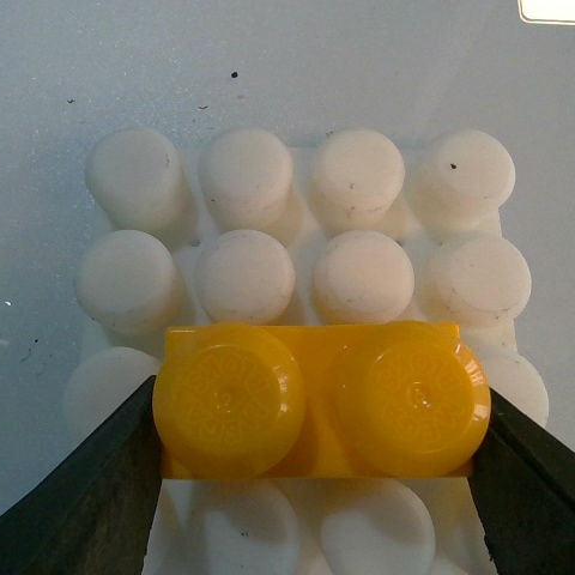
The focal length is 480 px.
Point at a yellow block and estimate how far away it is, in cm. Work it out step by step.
Pixel: (386, 400)
Edge pixels: (153, 402), (489, 398)
Span in pixels = √((489 − 153)² + (402 − 398)²) = 336 px
Physical span ≈ 5.6 cm
Depth = focal length × physical span / span in pixels = 480 × 5.6 / 336 = 8.0 cm
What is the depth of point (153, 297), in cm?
11.7
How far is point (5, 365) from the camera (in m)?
0.139
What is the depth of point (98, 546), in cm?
6.8
